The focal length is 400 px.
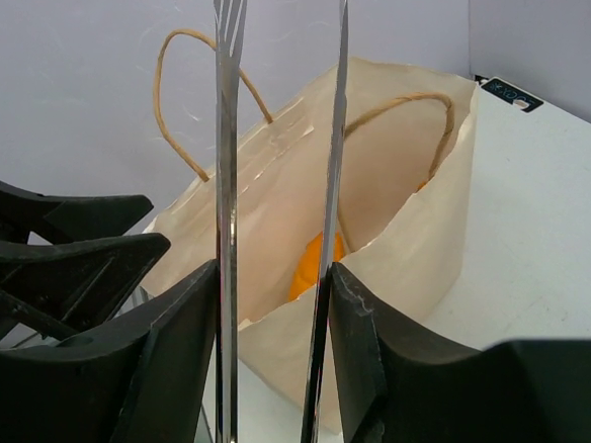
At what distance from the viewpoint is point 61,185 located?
22.00 inches

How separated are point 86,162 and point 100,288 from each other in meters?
0.375

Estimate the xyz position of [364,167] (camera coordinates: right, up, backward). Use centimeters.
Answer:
(7.3, 5.7, -42.2)

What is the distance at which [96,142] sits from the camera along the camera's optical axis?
0.544 metres

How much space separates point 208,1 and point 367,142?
11.20 inches

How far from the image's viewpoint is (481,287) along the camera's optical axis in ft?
1.647

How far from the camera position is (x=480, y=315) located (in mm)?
482

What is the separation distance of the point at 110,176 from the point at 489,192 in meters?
0.559

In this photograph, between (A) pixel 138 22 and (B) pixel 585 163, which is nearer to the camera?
(A) pixel 138 22

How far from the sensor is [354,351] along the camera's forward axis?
0.091 metres

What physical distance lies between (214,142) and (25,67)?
26.0 centimetres

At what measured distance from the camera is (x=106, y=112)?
0.527 m

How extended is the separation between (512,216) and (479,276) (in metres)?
0.105

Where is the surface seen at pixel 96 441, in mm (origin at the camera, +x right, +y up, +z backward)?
(-32, -35, -61)

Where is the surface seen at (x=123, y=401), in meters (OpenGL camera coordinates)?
(-0.029, -0.030, -0.065)

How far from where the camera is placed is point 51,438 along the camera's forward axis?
0.051 m

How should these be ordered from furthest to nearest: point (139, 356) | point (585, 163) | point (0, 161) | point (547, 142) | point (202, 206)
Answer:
point (547, 142)
point (585, 163)
point (0, 161)
point (202, 206)
point (139, 356)

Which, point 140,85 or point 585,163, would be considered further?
point 585,163

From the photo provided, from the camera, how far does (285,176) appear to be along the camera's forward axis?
0.382m

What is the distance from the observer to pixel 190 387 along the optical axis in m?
0.107

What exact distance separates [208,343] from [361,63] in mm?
292

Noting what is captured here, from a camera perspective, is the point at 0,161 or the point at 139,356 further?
the point at 0,161

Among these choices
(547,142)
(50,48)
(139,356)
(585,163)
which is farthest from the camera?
(547,142)
